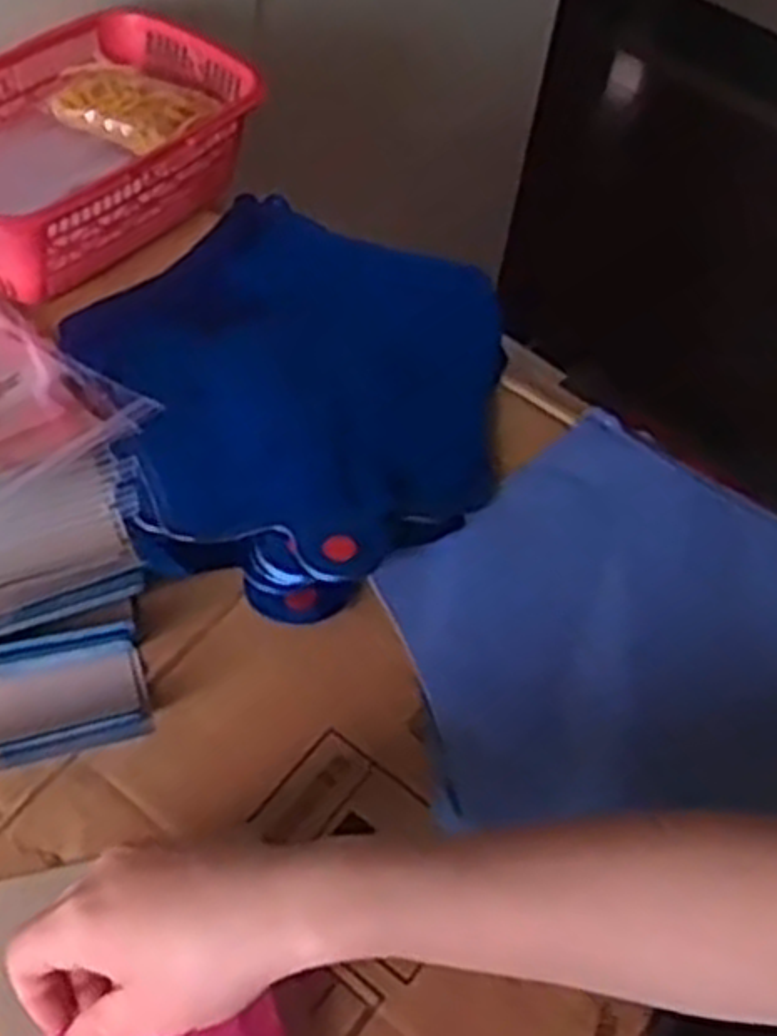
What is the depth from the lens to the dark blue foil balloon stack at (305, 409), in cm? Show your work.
Edge pixels: (59, 346), (503, 346)
Real span across the view ≈ 23.9 cm
Apparent span = 503 - 59 = 444 px
Focal length ≈ 1210 px
Depth = focal length × real span / apparent span = 1210 × 23.9 / 444 = 65.1 cm
